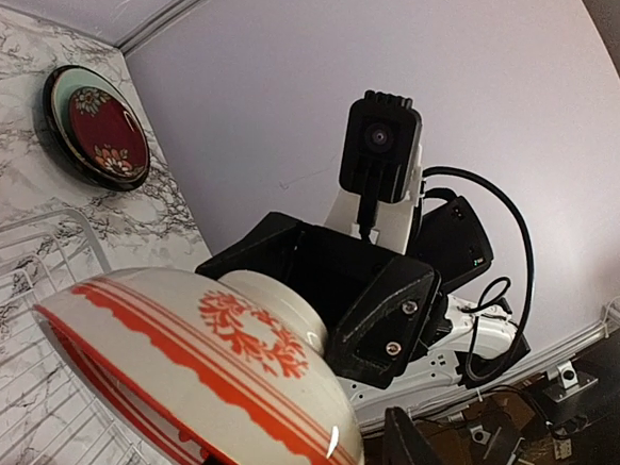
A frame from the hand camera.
camera-to-pale teal plate near (x=59, y=82) distance (millimetres): 375
camera-to-dark red floral plate near (x=98, y=130) distance (millimetres): 442
camera-to-pixel (x=223, y=175) distance (millimetres): 681
